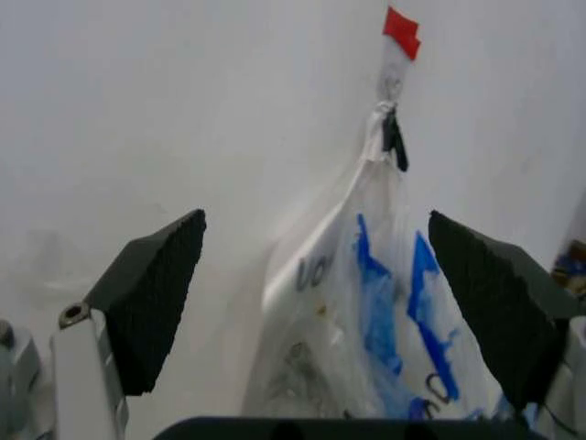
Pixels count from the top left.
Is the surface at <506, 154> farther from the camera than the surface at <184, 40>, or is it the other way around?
The surface at <506, 154>
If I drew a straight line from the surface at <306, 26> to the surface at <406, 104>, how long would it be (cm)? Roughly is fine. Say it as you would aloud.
Seventeen centimetres
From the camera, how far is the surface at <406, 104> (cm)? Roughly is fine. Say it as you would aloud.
Forty-one centimetres
